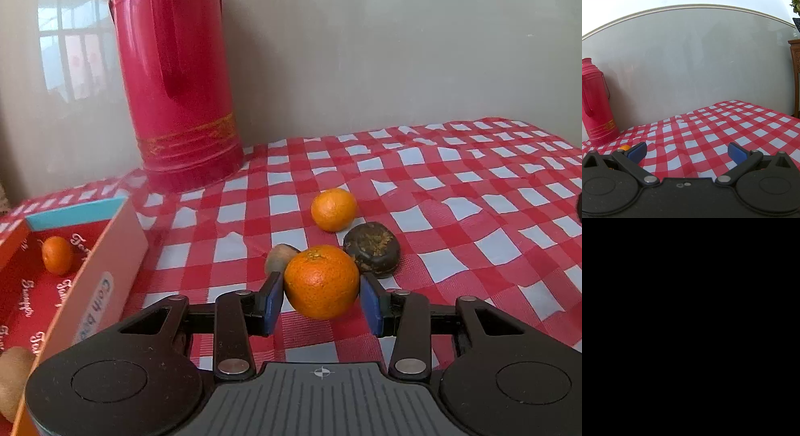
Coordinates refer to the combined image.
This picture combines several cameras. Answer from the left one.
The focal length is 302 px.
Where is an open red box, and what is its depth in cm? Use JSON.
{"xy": [101, 291], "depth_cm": 16.3}
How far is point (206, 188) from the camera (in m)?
0.356
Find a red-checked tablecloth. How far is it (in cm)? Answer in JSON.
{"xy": [462, 210], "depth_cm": 26.4}
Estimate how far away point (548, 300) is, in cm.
16.5
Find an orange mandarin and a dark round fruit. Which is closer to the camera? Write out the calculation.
Orange mandarin: pixel (322, 281), depth: about 13.0 cm
Dark round fruit: pixel (370, 248), depth: about 20.6 cm
Compare the depths: 13.0 < 20.6
Answer: orange mandarin
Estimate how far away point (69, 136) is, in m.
0.410
